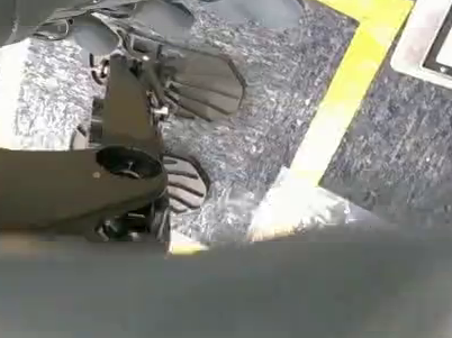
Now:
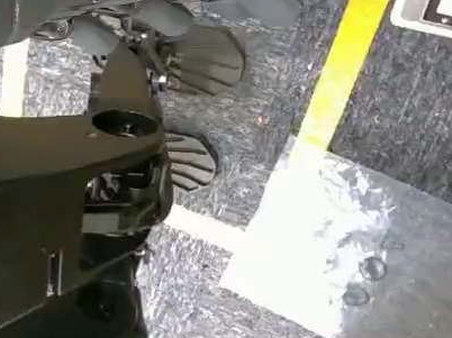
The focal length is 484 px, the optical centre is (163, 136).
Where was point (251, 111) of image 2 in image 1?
[245, 140]
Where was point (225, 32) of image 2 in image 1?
[226, 60]
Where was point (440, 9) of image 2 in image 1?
[439, 58]
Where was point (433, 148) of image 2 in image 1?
[422, 192]
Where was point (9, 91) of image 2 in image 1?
[3, 98]
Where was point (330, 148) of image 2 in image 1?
[320, 183]
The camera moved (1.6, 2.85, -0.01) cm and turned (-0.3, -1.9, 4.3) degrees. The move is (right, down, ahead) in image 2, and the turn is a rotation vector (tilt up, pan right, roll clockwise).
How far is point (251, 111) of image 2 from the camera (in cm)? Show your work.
In image 1: (245, 140)
Lens distortion: small
With the camera's turn undone = (245, 140) rotated by (0.3, 1.9, -4.3) degrees = (262, 131)
Disparity in y = 131 - 111 = 20 px
Pixels from centre = 131 - 136 = -5 px
Depth = (focal length · move down - pixels from centre · move ahead) / disparity = (484 · 2.85 - (-5) · (-0.01)) / 20 = (1379.4 - 0.05) / 20 = 1379.35 / 20 = 69.0 cm
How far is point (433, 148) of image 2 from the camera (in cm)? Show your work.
In image 1: (422, 192)
Lens distortion: small
With the camera's turn undone = (422, 192) rotated by (0.3, 1.9, -4.3) degrees = (446, 170)
Disparity in y = 170 - 148 = 22 px
Pixels from centre = 170 - 136 = 34 px
Depth = (focal length · move down - pixels from centre · move ahead) / disparity = (484 · 2.85 - 34 · (-0.01)) / 22 = (1379.4 - (-0.34)) / 22 = 1379.74 / 22 = 62.7 cm
